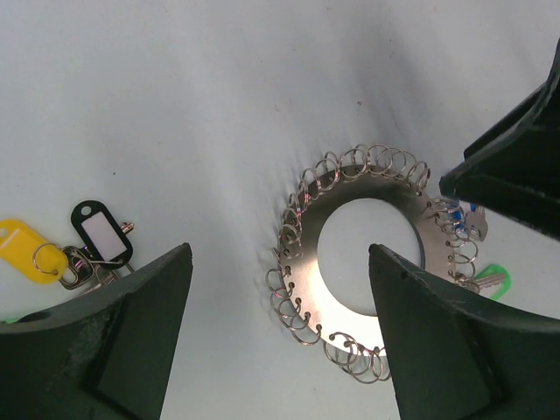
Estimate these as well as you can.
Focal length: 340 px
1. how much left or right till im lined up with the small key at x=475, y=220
Right: 6.4 in
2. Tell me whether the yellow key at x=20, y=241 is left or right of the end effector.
Left
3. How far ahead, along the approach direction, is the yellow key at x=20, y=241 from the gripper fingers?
Approx. 1.3 in
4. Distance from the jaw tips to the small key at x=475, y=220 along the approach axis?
Approx. 3.6 in
